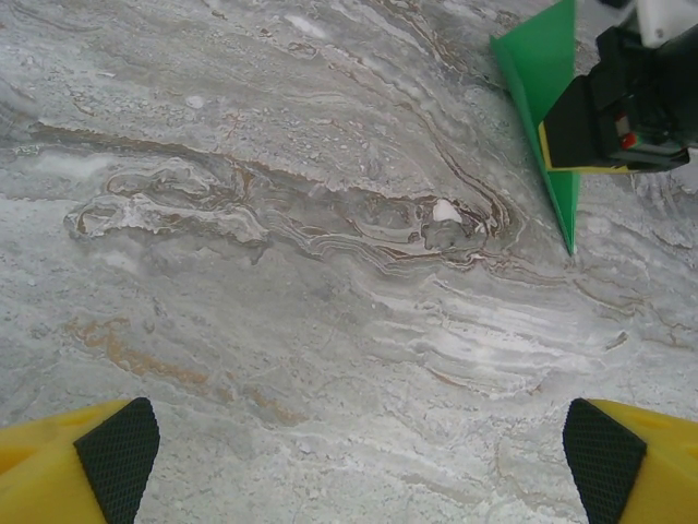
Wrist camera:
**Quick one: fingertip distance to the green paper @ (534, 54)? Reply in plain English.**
Straight-line range from the fingertips to the green paper @ (534, 54): 0.331 meters.

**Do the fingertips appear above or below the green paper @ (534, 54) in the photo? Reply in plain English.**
The fingertips appear below the green paper @ (534, 54) in the photo.

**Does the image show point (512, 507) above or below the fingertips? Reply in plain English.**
In the image, point (512, 507) is below the fingertips.

